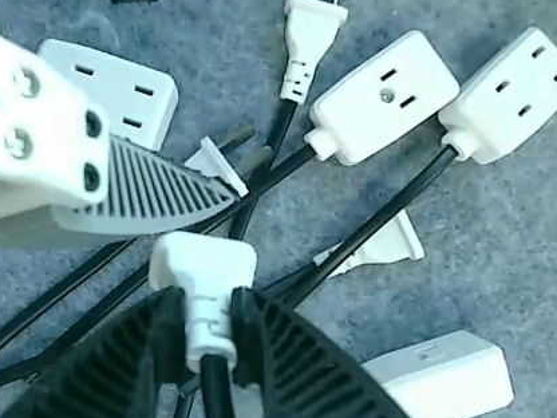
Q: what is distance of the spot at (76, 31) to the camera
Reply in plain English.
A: Looking through the camera, the spot at (76, 31) is about 8.8 inches away.
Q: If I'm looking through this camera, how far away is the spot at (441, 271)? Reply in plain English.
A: In this image, the depth of the spot at (441, 271) is roughly 9.4 inches.
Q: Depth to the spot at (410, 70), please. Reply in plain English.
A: The scene depth at the spot at (410, 70) is 8.8 inches.
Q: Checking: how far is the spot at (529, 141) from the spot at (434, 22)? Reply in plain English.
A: Between the spot at (529, 141) and the spot at (434, 22), the distance is 2.4 inches.
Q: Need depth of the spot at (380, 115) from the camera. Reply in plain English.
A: The spot at (380, 115) sits 8.7 inches from the camera.
